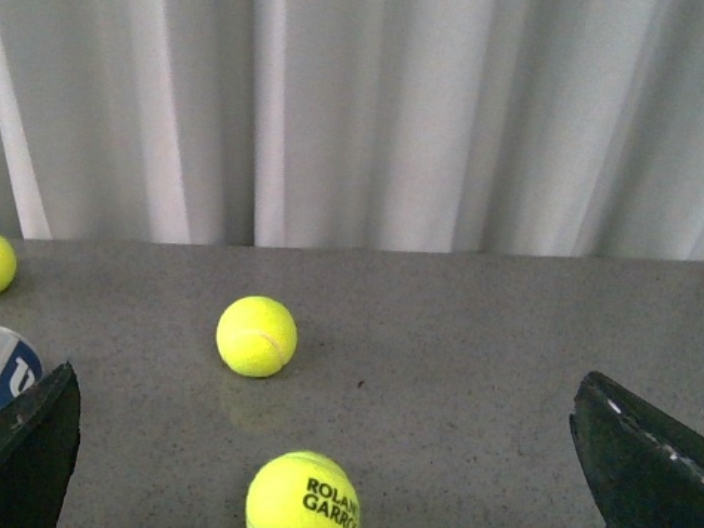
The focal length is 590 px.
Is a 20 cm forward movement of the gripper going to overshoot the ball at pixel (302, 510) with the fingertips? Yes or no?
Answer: yes
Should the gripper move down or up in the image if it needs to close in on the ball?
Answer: down
